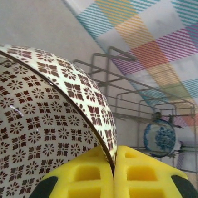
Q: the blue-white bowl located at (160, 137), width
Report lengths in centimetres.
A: About 10.7 cm.
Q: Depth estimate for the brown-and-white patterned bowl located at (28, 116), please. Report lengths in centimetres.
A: It's 14.0 cm away.
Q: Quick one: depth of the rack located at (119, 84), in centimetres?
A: Its depth is about 61.4 cm.
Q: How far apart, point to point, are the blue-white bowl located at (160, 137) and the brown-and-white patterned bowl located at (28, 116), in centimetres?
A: About 52.8 cm.
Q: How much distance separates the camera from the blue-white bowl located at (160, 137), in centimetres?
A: Depth: 59.7 cm.
